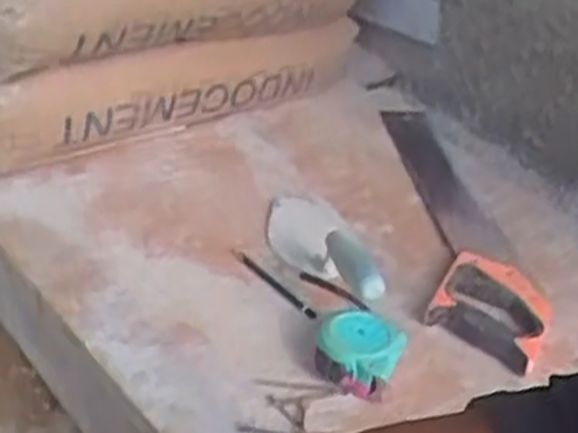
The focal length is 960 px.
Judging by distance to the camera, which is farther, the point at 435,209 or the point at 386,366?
the point at 435,209

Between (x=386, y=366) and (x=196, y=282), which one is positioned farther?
(x=196, y=282)

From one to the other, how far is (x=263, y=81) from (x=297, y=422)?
1.921ft

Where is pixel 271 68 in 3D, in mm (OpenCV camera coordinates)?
(-23, -196, 1273)

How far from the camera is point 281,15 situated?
1.216 meters

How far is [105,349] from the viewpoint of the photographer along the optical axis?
33.20 inches

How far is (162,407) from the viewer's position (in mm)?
806

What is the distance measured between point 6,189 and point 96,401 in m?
0.267

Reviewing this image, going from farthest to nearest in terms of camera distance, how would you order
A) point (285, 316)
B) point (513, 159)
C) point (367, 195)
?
point (513, 159) > point (367, 195) > point (285, 316)

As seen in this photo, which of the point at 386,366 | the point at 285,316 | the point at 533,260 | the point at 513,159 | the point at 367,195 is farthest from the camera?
the point at 513,159

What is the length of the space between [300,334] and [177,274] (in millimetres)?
143

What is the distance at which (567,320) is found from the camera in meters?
0.954

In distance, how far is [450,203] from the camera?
1130mm

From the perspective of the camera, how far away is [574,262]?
3.511ft

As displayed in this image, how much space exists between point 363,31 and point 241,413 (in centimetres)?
71.8

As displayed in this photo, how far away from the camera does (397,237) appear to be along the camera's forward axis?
43.00 inches

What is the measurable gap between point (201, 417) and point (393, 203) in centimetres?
46.1

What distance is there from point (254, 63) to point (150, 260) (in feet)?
1.261

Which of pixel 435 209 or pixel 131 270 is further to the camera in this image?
pixel 435 209

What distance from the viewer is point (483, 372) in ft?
3.018

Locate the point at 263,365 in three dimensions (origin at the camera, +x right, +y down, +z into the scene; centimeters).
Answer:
(-2.3, 13.4, 86.5)

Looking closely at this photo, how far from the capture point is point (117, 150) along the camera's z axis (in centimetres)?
114.0

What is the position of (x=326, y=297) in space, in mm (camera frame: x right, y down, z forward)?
(38, 82, 978)
